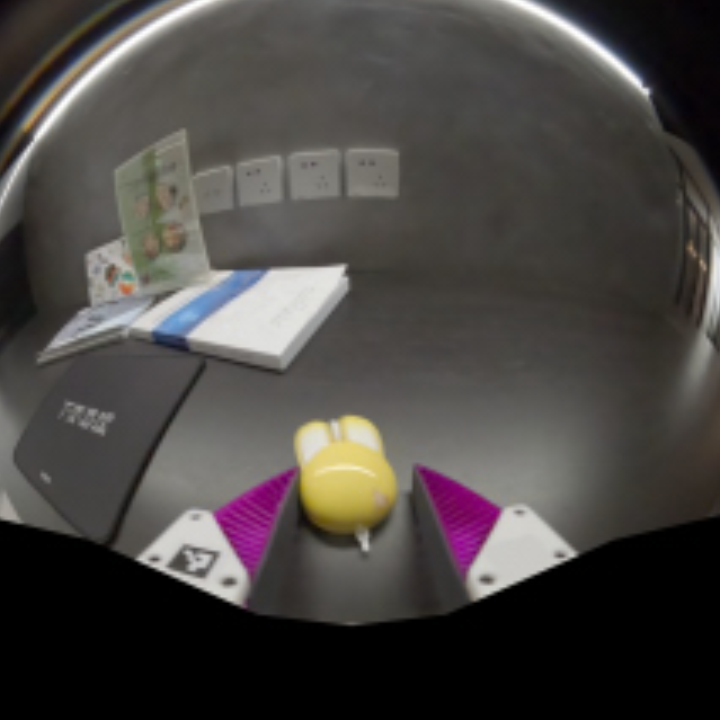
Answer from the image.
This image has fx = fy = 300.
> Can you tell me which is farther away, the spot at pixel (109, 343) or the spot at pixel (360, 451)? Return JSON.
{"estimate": "spot at pixel (109, 343)"}
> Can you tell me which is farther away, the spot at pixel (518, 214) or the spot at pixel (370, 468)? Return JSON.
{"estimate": "spot at pixel (518, 214)"}
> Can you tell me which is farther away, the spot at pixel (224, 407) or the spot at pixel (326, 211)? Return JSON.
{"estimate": "spot at pixel (326, 211)"}
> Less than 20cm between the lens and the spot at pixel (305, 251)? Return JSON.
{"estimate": false}
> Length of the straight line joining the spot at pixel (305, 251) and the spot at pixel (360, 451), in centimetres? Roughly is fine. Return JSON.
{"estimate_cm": 45}
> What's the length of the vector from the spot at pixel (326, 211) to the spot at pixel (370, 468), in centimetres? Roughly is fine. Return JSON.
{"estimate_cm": 46}
